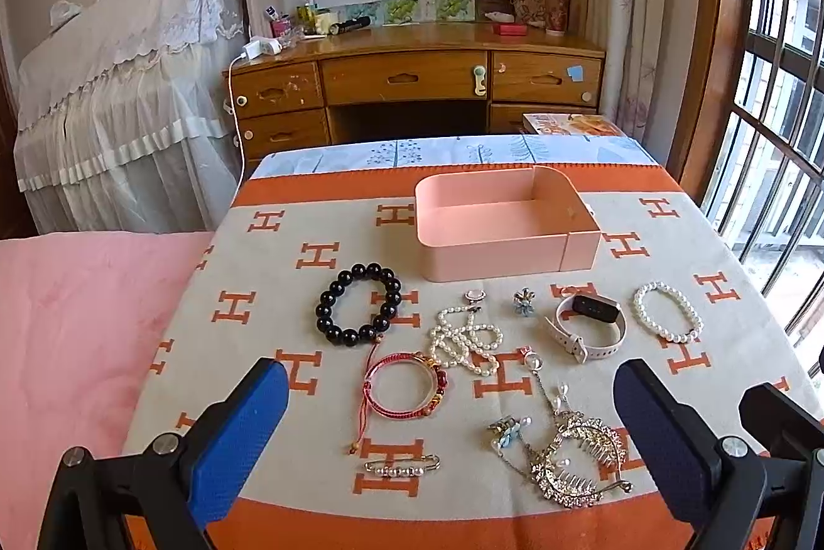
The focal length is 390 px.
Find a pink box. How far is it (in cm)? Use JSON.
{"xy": [485, 222], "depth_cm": 44.7}
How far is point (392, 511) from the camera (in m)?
0.22
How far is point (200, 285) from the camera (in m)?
0.38
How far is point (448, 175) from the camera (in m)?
0.45
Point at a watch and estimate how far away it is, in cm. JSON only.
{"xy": [597, 307], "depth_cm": 32.7}
